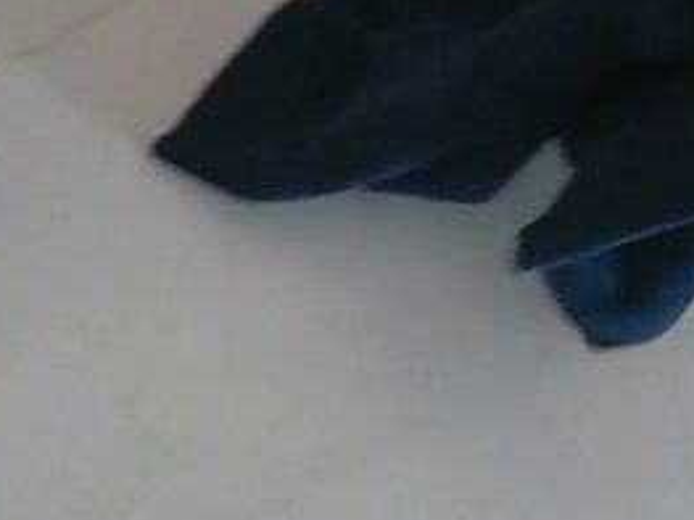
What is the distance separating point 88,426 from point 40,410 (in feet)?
0.052

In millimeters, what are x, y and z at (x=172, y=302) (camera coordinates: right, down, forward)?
(-59, 14, 367)

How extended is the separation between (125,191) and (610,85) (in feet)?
0.577

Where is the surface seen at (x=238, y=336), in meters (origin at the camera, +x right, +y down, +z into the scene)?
(-0.037, 0.026, 0.369)

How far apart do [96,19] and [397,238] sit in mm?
139

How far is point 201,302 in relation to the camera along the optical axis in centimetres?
36.9

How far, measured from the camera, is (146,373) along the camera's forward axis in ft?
1.178

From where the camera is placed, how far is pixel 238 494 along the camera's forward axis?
35.5 centimetres

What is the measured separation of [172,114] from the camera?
1.265ft

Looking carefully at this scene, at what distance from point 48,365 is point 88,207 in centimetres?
5.6

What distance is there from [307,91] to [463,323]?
0.345 ft

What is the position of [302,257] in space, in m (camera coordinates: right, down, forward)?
(-0.016, -0.002, 0.381)

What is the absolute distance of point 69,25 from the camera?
15.23 inches

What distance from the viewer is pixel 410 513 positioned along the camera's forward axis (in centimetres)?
36.5

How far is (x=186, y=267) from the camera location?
37.1 centimetres

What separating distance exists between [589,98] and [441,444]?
137 millimetres

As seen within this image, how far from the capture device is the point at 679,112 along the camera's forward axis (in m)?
0.258

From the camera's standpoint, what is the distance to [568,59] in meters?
0.296
